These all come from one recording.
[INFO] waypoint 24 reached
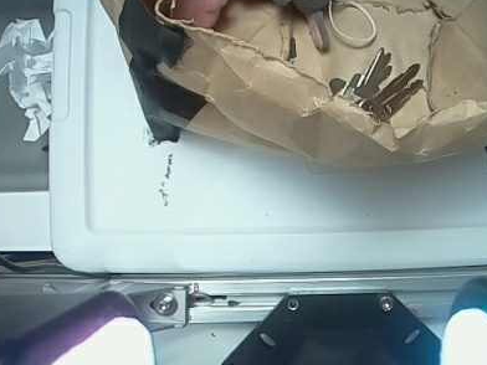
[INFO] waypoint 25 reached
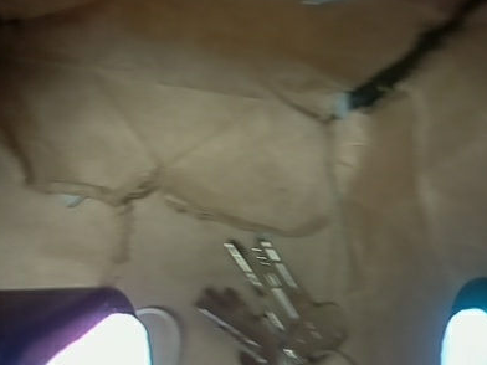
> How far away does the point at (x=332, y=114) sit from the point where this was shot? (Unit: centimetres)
Approximately 16.7 centimeters
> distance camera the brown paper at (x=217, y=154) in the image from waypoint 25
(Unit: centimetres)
Approximately 17.9 centimeters
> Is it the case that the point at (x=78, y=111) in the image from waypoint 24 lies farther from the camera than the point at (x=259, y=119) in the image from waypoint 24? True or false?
True
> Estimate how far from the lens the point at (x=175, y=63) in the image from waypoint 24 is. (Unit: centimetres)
Approximately 17.7 centimeters
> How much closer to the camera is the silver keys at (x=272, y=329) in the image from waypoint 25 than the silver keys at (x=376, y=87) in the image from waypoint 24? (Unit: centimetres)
11.2 centimeters
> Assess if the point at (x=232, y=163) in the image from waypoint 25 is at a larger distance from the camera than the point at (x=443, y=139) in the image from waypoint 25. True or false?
True
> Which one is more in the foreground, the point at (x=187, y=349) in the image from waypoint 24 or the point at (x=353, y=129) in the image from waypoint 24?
The point at (x=353, y=129) in the image from waypoint 24
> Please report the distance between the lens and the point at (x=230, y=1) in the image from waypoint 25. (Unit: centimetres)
Approximately 15.0 centimeters
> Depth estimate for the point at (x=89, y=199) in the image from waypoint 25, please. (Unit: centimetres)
Approximately 16.8 centimeters
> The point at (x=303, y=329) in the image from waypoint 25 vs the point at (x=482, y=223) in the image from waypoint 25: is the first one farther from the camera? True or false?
True
